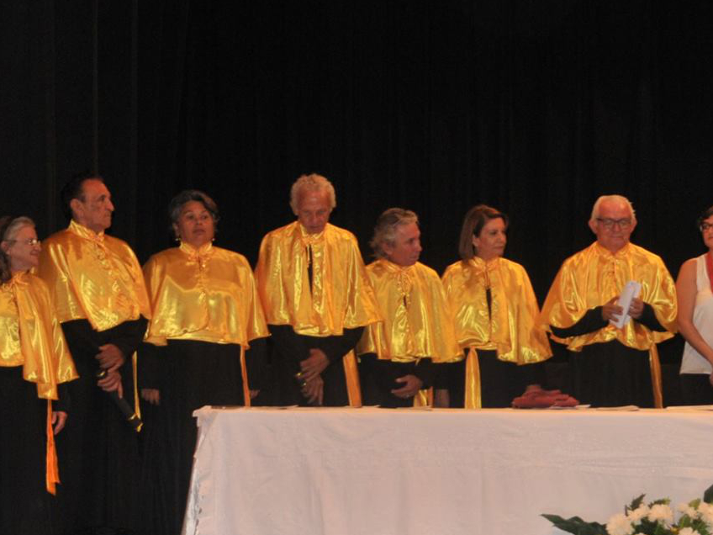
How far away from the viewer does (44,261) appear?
20.6 feet

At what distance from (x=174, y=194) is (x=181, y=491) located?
2.81 m

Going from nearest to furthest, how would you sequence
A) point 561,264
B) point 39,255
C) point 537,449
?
point 537,449 → point 39,255 → point 561,264

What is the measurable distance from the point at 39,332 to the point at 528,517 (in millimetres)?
2260

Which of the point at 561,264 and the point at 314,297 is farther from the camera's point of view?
the point at 561,264

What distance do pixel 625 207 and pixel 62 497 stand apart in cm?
285

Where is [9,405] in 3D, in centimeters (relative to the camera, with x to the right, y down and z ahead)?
(-141, 57, 601)

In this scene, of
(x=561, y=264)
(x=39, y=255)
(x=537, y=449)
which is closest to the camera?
(x=537, y=449)

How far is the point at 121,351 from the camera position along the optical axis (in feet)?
20.5

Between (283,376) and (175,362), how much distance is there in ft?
1.74

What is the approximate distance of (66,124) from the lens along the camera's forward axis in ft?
24.0

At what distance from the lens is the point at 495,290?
21.7ft

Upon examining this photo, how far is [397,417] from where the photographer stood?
515 cm

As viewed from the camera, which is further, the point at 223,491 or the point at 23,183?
the point at 23,183

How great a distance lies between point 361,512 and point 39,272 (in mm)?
1968

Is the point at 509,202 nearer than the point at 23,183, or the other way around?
the point at 23,183

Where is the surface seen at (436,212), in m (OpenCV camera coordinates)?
(0.51, -0.35, 8.94)

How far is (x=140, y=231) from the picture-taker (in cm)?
814

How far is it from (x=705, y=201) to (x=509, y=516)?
4.12 m

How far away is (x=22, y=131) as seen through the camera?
677cm

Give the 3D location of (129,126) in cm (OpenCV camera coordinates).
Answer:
(-120, -75, 779)

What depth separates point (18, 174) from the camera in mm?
6733

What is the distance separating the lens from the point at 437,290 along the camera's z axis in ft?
21.8
